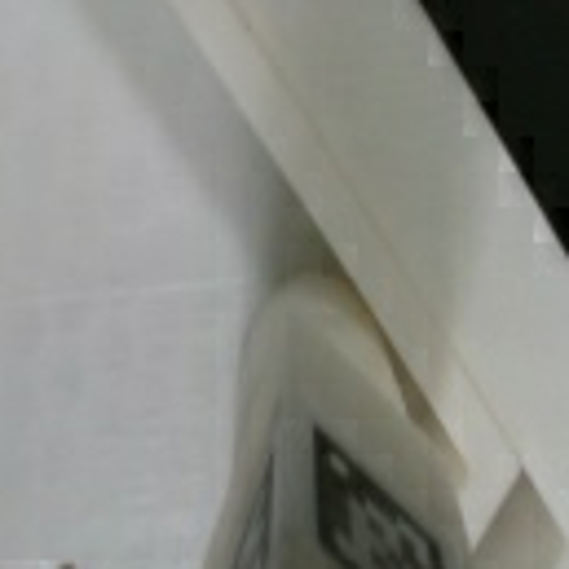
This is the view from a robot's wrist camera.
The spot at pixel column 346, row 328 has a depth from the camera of 12.7 cm.
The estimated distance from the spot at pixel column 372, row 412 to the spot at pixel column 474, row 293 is 2.5 cm.
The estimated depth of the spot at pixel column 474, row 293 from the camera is 12.0 cm.
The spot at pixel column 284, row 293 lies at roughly 14.4 cm from the camera.
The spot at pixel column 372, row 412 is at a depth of 10.9 cm.
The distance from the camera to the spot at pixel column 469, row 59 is 14.3 cm.
